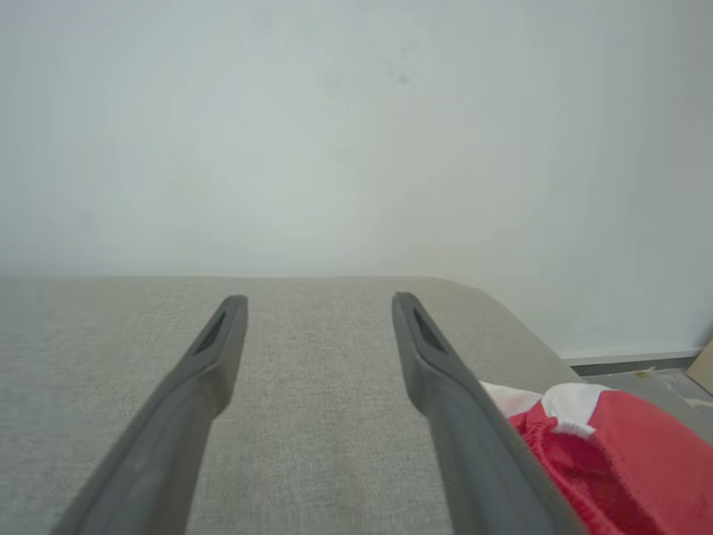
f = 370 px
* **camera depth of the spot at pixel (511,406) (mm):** 227
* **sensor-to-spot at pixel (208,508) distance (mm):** 154
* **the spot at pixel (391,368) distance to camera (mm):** 265
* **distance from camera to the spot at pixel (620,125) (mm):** 548
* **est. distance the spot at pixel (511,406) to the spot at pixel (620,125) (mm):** 514
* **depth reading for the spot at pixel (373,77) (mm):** 454
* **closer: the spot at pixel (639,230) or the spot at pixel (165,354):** spot at pixel (165,354)
